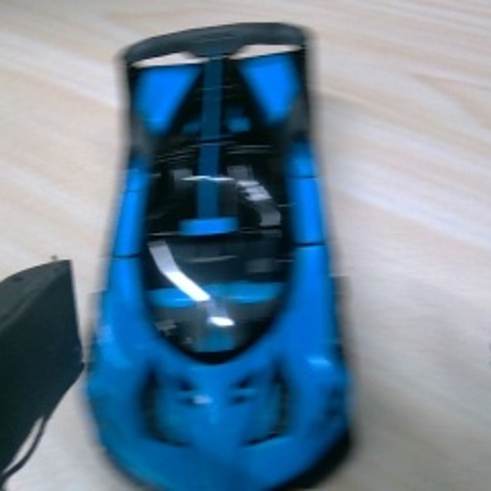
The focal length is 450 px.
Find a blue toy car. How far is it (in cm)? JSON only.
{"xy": [219, 377], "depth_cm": 10.4}
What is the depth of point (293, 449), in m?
0.10
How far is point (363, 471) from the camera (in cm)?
11.5
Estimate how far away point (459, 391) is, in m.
0.12
